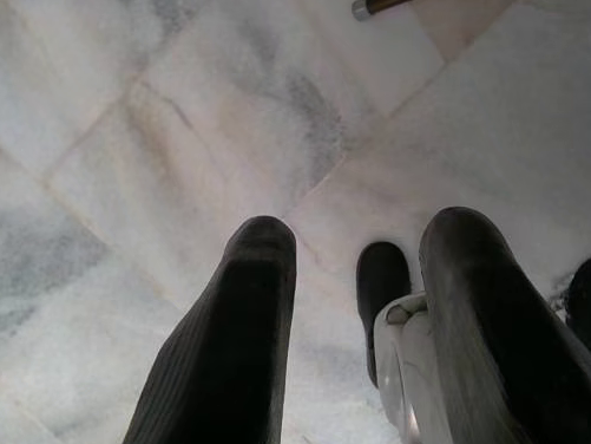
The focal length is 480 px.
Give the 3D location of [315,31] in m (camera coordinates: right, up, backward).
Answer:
(0.027, 0.255, -0.632)

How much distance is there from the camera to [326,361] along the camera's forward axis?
645 mm

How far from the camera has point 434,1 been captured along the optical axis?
611mm

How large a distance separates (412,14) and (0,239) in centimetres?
63.9

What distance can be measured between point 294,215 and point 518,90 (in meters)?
0.34

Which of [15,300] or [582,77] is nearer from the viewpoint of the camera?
[582,77]

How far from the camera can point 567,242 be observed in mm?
607

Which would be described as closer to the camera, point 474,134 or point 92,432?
point 474,134

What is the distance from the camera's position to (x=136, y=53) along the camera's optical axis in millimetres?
657

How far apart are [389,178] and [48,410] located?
0.56 metres

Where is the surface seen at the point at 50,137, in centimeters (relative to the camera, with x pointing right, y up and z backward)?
(-33.6, 11.6, -67.6)

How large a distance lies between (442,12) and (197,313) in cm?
64.8

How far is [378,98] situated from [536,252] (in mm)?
290

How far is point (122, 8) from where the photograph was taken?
25.84 inches

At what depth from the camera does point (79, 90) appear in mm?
668

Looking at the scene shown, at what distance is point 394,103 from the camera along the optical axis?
24.60 inches

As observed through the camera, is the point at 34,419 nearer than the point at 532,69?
No

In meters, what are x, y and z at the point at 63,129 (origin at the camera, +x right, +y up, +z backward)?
(-0.317, 0.127, -0.673)

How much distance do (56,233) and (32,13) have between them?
30.3 centimetres

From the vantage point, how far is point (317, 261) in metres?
0.64

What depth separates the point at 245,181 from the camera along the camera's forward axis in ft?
2.13
